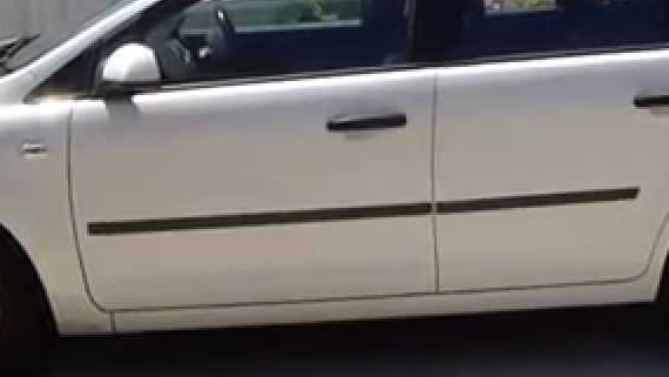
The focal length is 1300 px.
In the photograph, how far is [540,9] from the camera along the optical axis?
429 centimetres

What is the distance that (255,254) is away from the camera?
4.16 metres

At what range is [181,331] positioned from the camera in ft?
15.9

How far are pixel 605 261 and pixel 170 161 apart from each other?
145 cm

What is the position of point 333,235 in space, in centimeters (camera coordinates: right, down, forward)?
(0, 15, 416)

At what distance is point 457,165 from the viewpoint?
413 cm

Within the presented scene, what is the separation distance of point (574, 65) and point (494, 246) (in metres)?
0.64

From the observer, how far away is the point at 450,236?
4.18 meters

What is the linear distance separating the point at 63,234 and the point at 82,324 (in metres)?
0.33

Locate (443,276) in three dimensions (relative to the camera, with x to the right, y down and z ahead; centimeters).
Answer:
(35, 29, 424)

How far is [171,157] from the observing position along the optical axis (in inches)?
161

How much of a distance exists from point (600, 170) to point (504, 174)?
31cm

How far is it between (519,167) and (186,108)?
1072mm

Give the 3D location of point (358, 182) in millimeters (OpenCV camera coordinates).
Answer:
(77, -19, 4124)

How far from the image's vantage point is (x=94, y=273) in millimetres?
4182

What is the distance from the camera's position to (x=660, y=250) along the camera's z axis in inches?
168

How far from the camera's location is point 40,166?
4.10 meters

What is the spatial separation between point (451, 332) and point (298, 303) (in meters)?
0.80
